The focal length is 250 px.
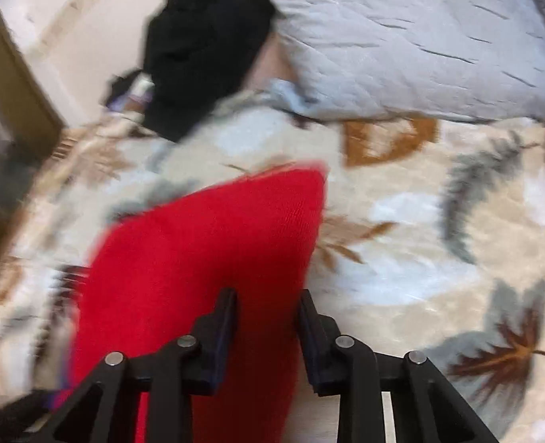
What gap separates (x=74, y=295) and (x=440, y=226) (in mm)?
413

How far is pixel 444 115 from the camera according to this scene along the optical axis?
228 millimetres

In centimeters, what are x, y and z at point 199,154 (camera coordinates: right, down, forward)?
(-10.2, -9.5, 32.8)

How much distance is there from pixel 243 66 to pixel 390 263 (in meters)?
0.401

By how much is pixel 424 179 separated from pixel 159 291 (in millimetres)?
259

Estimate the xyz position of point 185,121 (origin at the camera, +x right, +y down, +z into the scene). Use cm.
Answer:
(-14.9, -17.4, 37.8)

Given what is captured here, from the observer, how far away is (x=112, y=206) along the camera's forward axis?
0.313m

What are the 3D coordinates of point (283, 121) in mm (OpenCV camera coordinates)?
(16, -140, 322)

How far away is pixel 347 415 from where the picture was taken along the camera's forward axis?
48 millimetres

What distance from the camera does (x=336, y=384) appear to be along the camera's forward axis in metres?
0.064

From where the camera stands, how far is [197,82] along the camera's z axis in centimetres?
36.8

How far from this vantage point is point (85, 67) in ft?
2.148

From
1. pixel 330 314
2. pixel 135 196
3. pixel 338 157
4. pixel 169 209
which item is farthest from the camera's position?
pixel 135 196

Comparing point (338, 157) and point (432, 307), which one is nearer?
point (432, 307)

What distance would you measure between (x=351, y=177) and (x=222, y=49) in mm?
324

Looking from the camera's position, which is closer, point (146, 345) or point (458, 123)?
point (146, 345)

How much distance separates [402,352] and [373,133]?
23.2 cm

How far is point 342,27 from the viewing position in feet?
0.719

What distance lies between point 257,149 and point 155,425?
29.7cm

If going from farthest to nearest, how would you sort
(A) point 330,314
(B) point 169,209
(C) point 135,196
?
(C) point 135,196, (B) point 169,209, (A) point 330,314

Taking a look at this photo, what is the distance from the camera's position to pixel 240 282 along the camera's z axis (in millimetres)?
144

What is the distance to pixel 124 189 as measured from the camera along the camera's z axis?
0.331 meters

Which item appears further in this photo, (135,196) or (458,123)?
(135,196)
